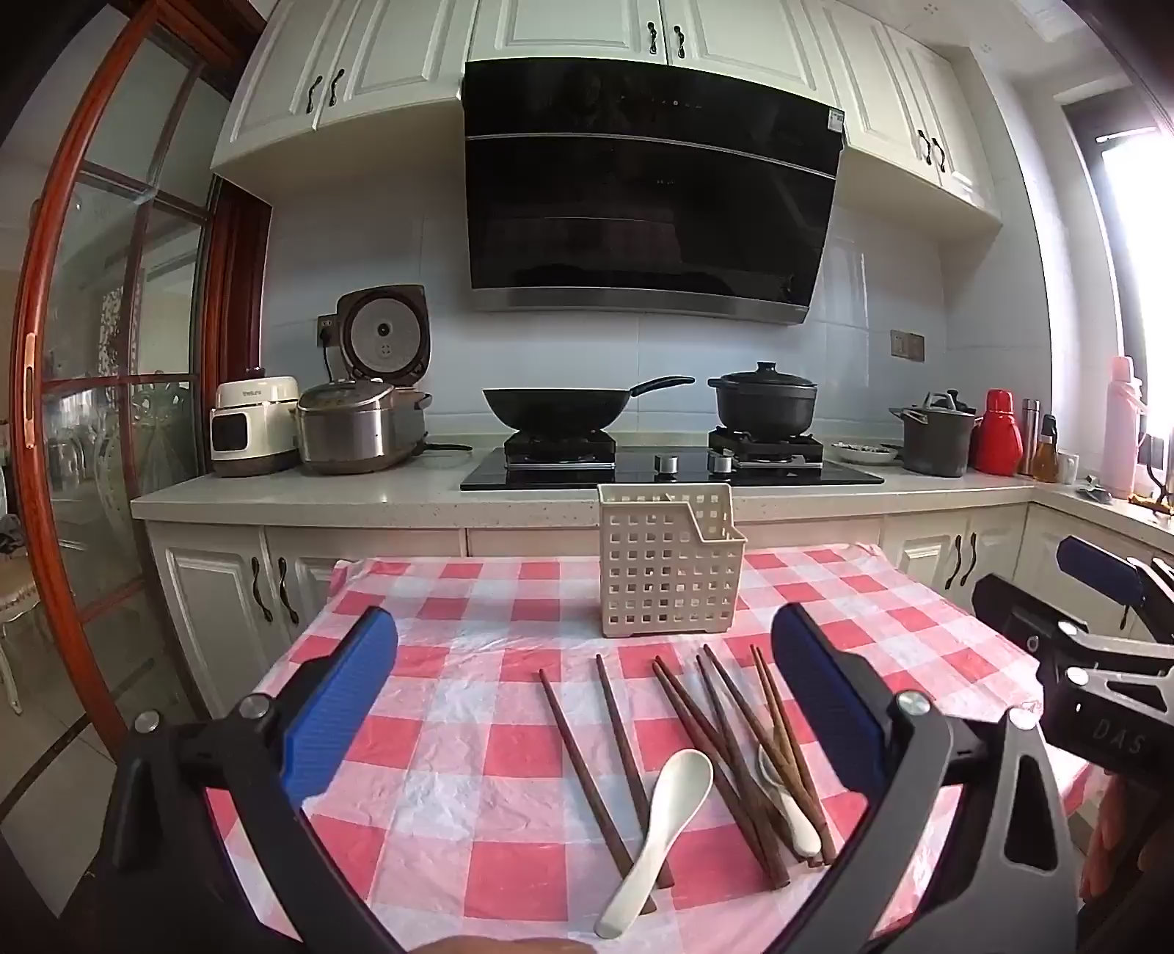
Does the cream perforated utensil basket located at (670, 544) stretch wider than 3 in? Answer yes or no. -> yes
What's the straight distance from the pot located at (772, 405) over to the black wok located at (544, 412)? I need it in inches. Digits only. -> 18.0
